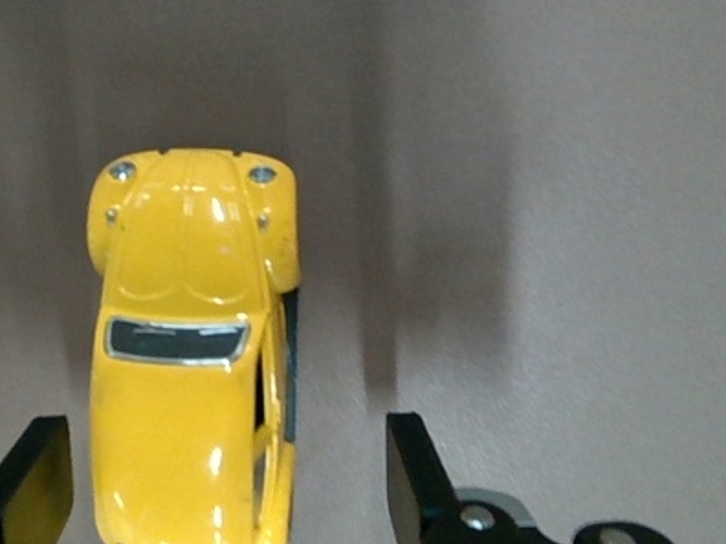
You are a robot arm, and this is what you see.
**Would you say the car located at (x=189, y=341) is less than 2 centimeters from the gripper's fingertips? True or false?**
false

